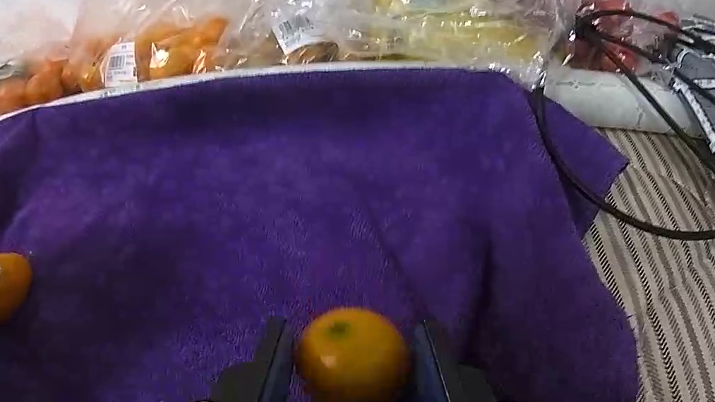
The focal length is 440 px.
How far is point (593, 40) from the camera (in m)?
0.205
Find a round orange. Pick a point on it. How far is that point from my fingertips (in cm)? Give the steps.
Where the fingertips would meet: at (357, 340), depth ≈ 12.9 cm
Round orange: at (351, 356), depth ≈ 10.7 cm
Forward = object depth - fingertip depth = 10.7 - 12.9 = -2.2 cm
Right of the fingertips ≈ -0.2 cm
Down from the fingertips ≈ -0.2 cm
Total distance = sqrt(forward^2 + right^2 + down^2) = sqrt((-2.2)^2 + (-0.2)^2 + (-0.2)^2) = 2.2 cm
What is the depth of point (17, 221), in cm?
21.8
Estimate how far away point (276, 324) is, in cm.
11.2
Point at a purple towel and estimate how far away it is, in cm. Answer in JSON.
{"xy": [170, 219], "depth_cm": 20.0}
